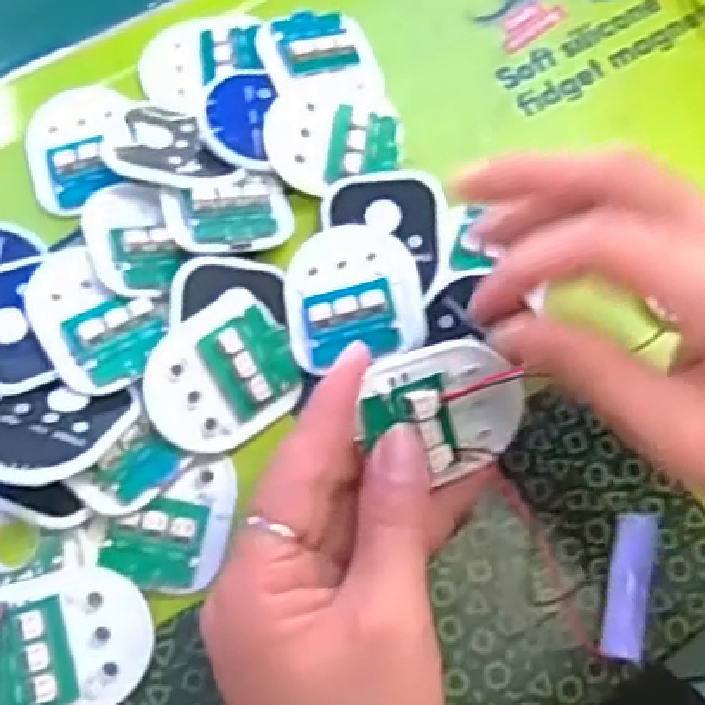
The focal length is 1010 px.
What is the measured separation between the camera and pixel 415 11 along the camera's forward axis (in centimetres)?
45.6

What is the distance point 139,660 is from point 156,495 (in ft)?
0.18

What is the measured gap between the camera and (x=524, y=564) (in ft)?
1.23

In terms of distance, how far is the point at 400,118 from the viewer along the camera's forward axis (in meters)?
0.44

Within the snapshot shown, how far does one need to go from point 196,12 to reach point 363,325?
0.18 meters

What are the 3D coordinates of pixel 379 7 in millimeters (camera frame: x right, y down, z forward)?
(12, -159, 455)

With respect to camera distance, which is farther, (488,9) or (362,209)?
(488,9)

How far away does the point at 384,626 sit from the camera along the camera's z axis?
0.986 ft

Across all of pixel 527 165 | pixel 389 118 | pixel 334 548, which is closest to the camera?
pixel 527 165

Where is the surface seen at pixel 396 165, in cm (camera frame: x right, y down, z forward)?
(1.9, -8.0, 42.5)

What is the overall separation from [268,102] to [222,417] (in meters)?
0.14

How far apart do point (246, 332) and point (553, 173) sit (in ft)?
0.45

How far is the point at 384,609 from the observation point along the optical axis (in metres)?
0.30

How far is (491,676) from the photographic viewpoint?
1.192 feet

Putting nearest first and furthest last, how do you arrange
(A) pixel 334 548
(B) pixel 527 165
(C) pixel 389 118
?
(B) pixel 527 165 → (A) pixel 334 548 → (C) pixel 389 118

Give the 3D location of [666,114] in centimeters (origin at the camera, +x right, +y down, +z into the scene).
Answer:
(13.9, -10.5, 43.5)

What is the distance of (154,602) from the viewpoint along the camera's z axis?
371 mm

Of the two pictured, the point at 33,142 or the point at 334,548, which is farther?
the point at 33,142

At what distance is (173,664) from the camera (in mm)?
371

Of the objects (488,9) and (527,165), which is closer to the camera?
(527,165)

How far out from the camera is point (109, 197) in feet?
1.34

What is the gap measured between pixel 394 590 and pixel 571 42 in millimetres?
272

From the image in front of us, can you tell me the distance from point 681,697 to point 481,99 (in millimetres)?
293
